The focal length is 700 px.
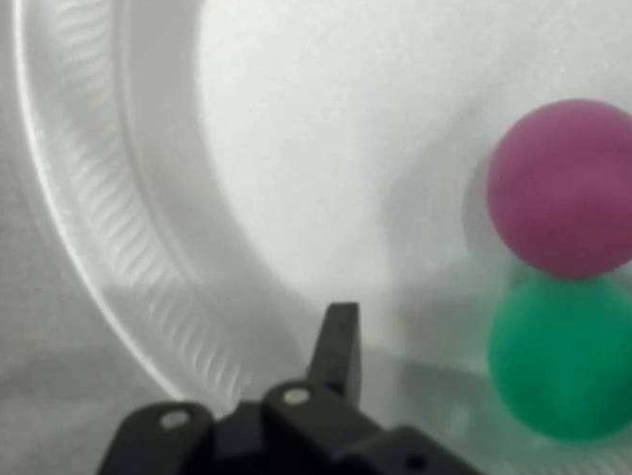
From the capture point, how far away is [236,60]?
0.582ft

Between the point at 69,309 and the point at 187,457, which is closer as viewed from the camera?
the point at 187,457

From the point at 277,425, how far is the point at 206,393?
78mm

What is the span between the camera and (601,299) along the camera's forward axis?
15.8cm

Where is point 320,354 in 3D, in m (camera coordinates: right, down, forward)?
(0.001, 0.022, 0.132)

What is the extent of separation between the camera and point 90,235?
7.10 inches

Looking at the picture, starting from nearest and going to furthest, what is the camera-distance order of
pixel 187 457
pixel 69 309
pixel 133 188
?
1. pixel 187 457
2. pixel 133 188
3. pixel 69 309

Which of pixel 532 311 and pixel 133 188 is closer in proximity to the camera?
pixel 532 311

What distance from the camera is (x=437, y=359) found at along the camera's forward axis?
0.191 meters

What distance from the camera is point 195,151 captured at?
0.607ft

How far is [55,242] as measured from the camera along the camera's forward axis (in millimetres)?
180

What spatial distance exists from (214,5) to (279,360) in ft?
0.302

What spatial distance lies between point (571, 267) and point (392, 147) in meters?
0.056

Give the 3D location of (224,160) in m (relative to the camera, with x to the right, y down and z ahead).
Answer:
(-0.023, -0.020, 0.185)

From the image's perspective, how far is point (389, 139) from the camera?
0.578 feet

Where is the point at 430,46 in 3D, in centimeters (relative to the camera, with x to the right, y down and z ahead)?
(2.8, -4.7, 16.8)

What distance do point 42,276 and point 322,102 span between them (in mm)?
94

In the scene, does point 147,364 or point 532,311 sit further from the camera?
point 147,364

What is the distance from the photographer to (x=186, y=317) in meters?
0.186

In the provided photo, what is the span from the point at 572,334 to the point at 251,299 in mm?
84

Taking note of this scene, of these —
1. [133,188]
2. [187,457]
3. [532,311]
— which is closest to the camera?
[187,457]

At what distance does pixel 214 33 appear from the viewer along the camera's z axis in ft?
0.579

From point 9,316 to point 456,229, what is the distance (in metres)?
0.129
